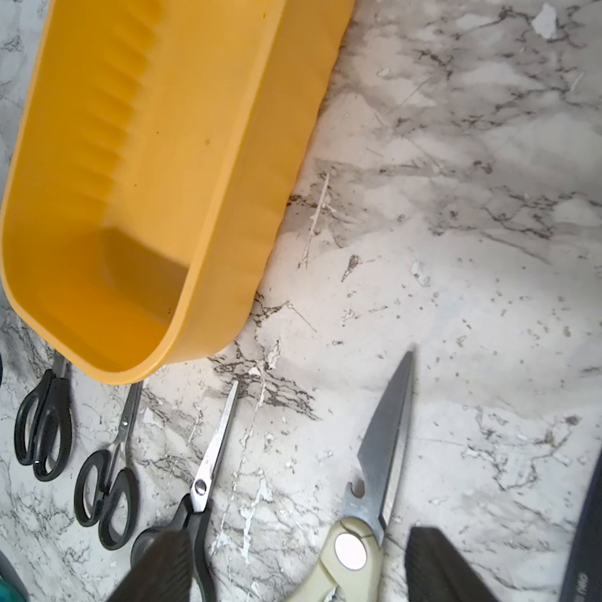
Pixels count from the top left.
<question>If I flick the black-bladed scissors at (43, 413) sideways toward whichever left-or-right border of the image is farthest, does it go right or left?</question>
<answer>Right.</answer>
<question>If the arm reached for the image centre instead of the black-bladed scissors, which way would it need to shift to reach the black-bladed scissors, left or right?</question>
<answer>Left.</answer>
